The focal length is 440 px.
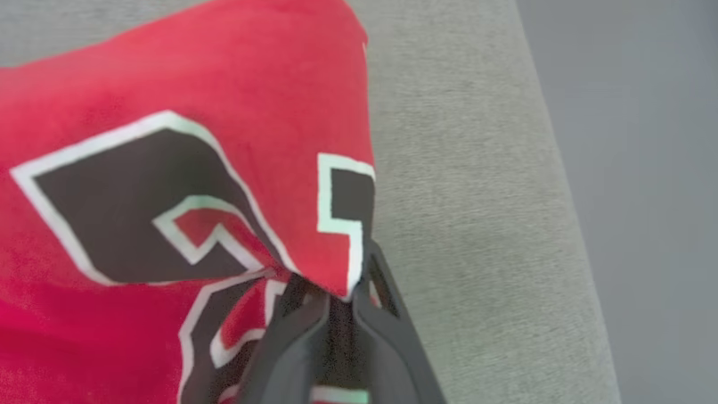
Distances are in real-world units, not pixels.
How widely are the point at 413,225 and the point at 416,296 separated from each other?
3.1 centimetres

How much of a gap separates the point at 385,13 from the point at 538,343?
180mm

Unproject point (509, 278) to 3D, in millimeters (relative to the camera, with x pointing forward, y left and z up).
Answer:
(211, -69, -35)

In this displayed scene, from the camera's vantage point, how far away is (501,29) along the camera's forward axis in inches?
10.01

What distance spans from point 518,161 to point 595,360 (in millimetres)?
100

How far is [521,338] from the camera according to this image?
0.205 meters

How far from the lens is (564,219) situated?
22.7 cm

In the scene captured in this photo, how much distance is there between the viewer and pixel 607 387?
0.210 m

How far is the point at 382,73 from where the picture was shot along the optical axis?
0.219 meters

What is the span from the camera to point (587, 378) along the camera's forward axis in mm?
211

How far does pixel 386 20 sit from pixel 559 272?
155 mm

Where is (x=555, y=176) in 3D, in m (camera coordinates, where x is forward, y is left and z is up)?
(0.233, -0.102, 0.014)

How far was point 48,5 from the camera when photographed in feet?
0.599

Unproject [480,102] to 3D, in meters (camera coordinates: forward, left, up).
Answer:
(0.233, -0.064, 0.053)

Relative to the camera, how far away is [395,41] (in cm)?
22.9

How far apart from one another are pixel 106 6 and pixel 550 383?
0.866 feet

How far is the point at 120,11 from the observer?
190 mm

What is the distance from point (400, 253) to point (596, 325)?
0.097 meters
